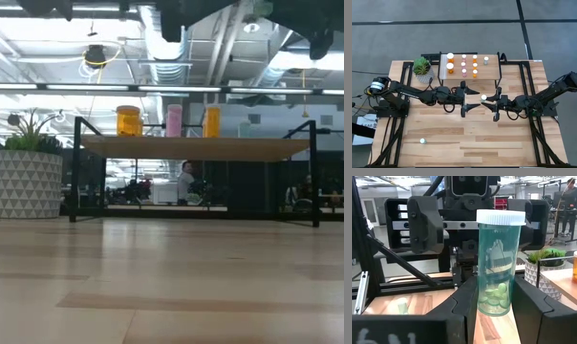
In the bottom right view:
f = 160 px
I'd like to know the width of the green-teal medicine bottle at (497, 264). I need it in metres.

That'd be about 0.022 metres.

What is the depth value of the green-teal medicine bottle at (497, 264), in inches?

3.6 inches, roughly.

